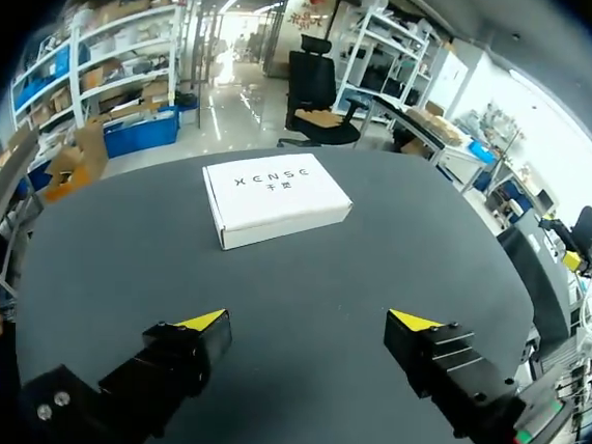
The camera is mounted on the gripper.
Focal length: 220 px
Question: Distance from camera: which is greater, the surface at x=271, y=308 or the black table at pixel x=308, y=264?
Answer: The black table at pixel x=308, y=264, by depth.

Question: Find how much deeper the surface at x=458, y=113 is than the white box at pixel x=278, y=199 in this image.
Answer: The surface at x=458, y=113 is 2.693 meters farther back.

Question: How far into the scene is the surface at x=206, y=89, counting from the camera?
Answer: Close to 3.027 meters.

